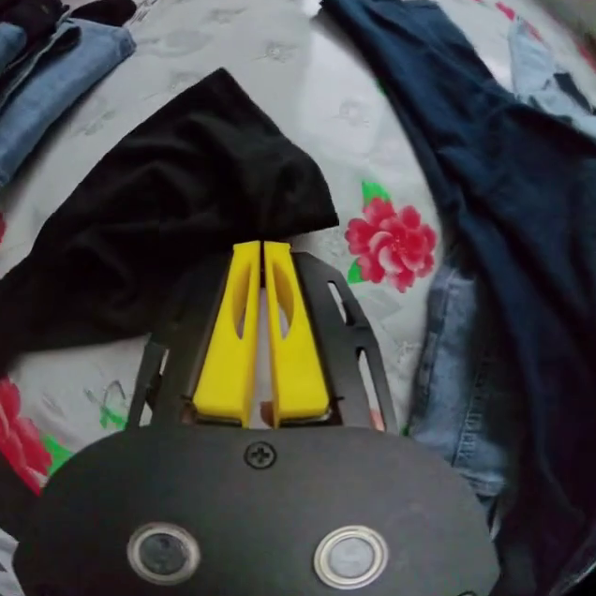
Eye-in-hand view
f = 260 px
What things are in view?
Jeans, dark garments, a floral cover, a gripper

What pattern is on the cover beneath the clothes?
Pinkish-red flowers with green leaves

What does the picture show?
A black gripper with yellow fingers is held over a pale floral cover with dark garments and blue jeans lying on it.

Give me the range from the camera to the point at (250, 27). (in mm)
194 mm.

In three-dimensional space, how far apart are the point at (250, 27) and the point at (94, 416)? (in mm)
438 mm.

